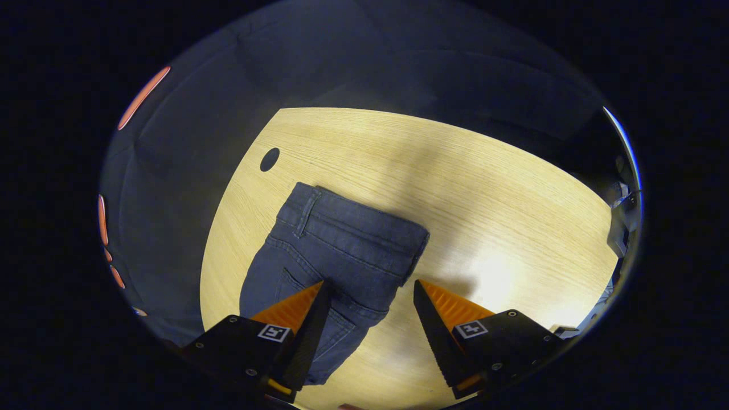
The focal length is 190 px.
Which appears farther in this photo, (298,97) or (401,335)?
(298,97)

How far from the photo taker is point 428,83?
1.495 ft

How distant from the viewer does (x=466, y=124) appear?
1.934ft

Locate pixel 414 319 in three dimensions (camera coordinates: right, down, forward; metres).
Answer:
(0.048, 0.122, 0.147)

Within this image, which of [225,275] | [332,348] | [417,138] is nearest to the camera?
[332,348]

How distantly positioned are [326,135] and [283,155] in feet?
0.32

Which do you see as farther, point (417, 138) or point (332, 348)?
point (417, 138)

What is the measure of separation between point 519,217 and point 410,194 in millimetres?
120

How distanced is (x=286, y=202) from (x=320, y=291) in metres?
0.16

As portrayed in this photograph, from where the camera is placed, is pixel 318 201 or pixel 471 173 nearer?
pixel 471 173

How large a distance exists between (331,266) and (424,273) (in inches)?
3.72

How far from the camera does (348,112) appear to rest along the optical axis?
0.28 m

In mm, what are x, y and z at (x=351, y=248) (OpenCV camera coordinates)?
(-15, 44, 182)

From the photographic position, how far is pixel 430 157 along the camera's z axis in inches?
7.62

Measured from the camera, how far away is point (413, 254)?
0.16 metres

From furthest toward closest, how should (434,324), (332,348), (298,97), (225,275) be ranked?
(298,97) → (225,275) → (332,348) → (434,324)

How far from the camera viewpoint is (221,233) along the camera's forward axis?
33.9 centimetres

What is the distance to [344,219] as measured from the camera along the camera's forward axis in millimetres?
196

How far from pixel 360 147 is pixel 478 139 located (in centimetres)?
15.6

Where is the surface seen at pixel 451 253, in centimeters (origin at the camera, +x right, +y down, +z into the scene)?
(8.0, 4.6, 15.4)

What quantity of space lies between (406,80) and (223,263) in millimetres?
772

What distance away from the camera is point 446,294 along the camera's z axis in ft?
0.36

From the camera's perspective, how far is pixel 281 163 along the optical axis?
11.91 inches
